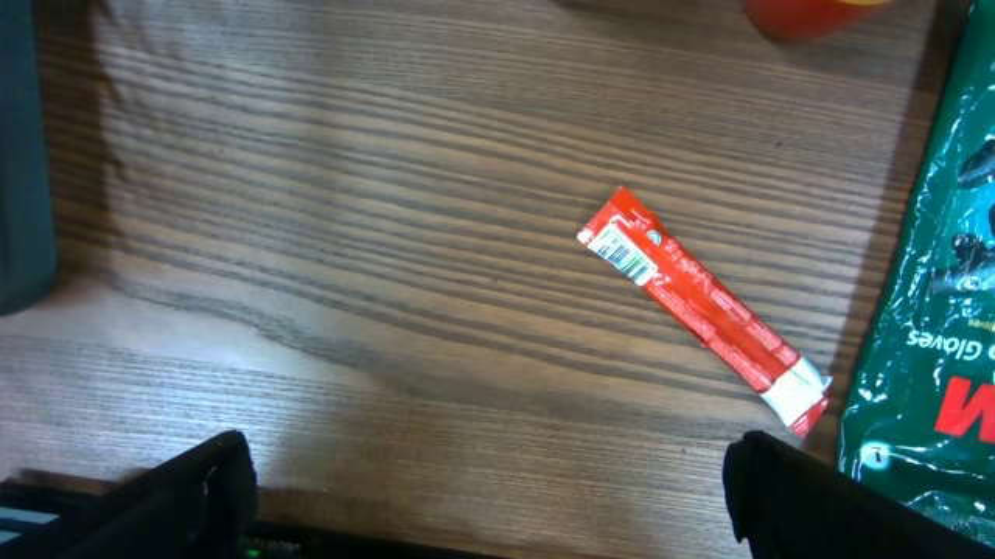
**The green pouch at (918, 434) on the left side of the tool?**
Nope

**fingertips to the green pouch at (918, 434), forward component along the gripper's pointing direction only?**
118 mm

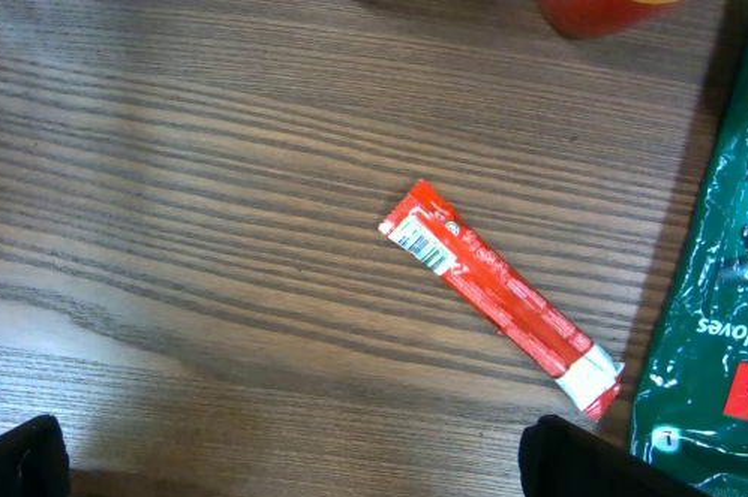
**The slim red stick sachet at (426, 226) on the left side of the tool?**
Nope

**fingertips to the green pouch at (706, 421), forward component along the gripper's pointing direction only?**
118 mm

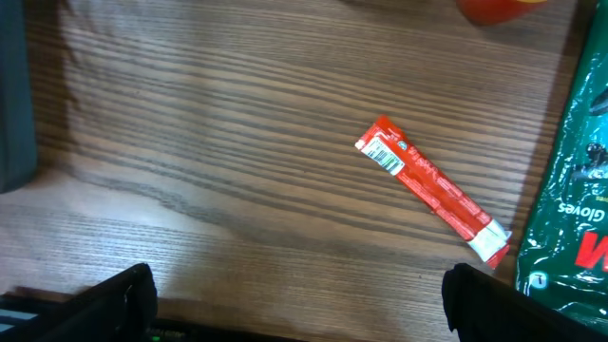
**The green pouch at (562, 259) on the left side of the tool?**
Nope

**fingertips to the green pouch at (562, 259), forward component along the gripper's pointing direction only?**
119 mm

